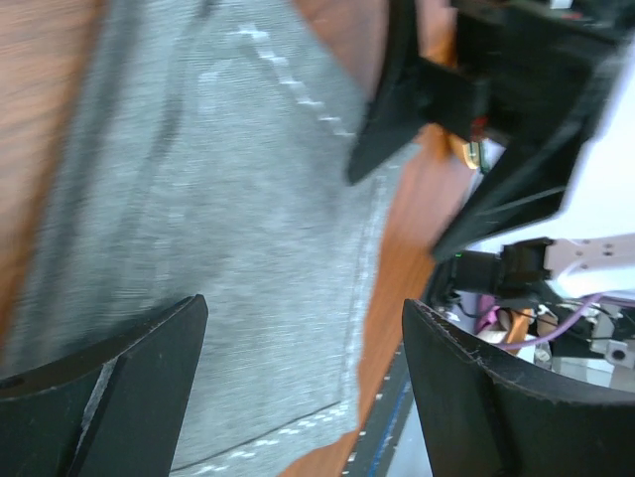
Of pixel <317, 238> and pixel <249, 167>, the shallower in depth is pixel <249, 167>.
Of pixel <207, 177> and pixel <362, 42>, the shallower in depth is pixel <207, 177>.
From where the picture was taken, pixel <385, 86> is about 243 millimetres away.
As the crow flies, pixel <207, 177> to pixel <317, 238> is 97 millimetres.
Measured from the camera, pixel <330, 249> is 261 millimetres away.
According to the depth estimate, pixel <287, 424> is 236 millimetres from the camera.
